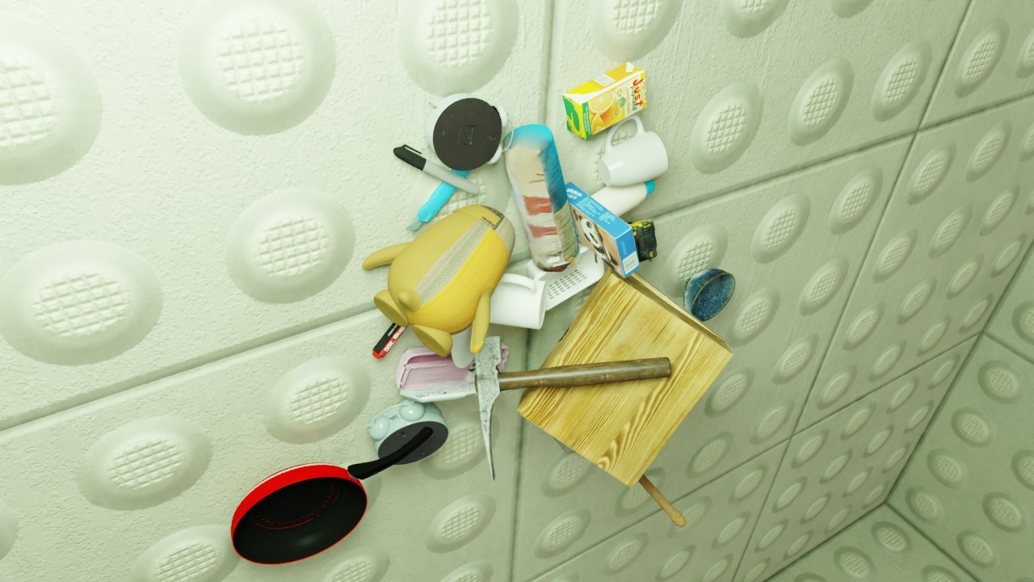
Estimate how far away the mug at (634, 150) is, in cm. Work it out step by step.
Opposite edges: (634, 115), (634, 185)
True span ~ 10.6 cm
Span in the image = 185 - 115 = 70 px
Focal length ~ 740 px
Distance = focal length * true span / span in the image = 740 * 10.6 / 70 = 112.1 cm
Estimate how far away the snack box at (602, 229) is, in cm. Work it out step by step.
Opposite edges: (568, 200), (639, 261)
True span ~ 14.1 cm
Span in the image = sqrt((639 - 568)**2 + (261 - 200)**2) = 94 px
Distance = focal length * true span / span in the image = 740 * 14.1 / 94 = 111.0 cm
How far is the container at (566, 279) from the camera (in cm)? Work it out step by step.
Opposite edges: (545, 293), (604, 262)
True span ~ 10.7 cm
Span in the image = sqrt((604 - 545)**2 + (293 - 262)**2) = 67 px
Distance = focal length * true span / span in the image = 740 * 10.7 / 67 = 118.2 cm
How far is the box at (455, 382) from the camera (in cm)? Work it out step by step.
Opposite edges: (396, 372), (503, 367)
True span ~ 17.2 cm
Span in the image = sqrt((503 - 396)**2 + (372 - 367)**2) = 107 px
Distance = focal length * true span / span in the image = 740 * 17.2 / 107 = 119.0 cm
